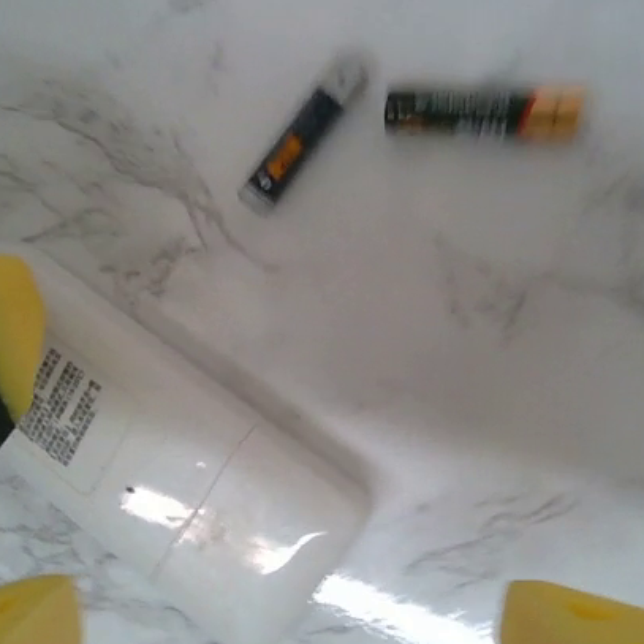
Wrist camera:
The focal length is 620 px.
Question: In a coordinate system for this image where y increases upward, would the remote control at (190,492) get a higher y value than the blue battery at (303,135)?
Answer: No

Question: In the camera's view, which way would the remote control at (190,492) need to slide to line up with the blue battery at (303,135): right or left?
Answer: Right

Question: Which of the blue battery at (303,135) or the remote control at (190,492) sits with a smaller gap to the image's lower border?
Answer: The remote control

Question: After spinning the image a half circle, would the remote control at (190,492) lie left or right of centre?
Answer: Right

